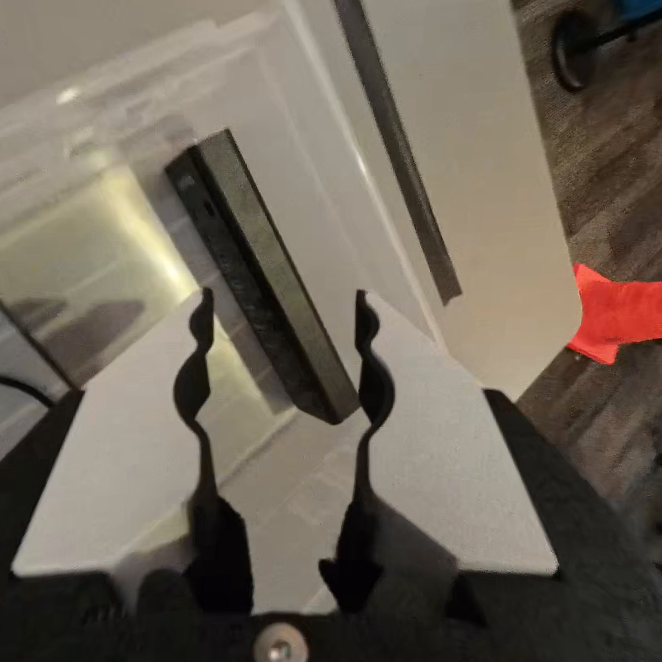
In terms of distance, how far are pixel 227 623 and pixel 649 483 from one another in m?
2.784

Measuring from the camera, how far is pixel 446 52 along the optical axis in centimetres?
35.8

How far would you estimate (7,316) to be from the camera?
199 millimetres

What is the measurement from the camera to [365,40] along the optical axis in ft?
1.026

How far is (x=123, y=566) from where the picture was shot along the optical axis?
59 mm

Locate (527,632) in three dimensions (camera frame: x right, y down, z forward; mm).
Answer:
(23, 36, 57)

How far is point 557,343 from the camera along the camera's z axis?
19.18 inches

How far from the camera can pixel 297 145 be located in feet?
0.693

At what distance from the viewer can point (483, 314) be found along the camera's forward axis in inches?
16.33

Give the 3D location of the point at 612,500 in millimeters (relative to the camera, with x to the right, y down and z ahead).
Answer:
(1198, 738, 2096)

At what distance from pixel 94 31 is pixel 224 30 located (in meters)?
0.104

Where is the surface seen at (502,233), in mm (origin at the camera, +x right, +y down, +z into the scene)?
(147, -85, 420)

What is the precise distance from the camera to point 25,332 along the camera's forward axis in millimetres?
207

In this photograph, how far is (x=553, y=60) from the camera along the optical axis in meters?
1.560
